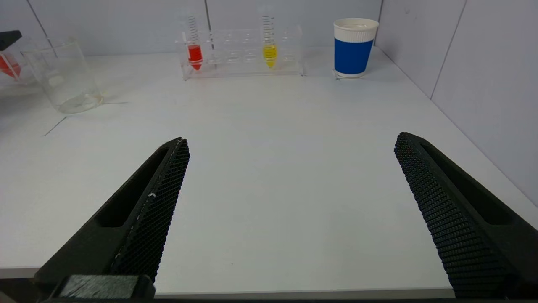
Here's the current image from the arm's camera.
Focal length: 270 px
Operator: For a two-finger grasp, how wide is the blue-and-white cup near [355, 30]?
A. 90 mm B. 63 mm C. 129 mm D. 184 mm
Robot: B.
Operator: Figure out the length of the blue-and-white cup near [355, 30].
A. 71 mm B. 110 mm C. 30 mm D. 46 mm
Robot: B.
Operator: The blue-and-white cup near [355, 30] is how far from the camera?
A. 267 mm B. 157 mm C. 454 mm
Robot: C.
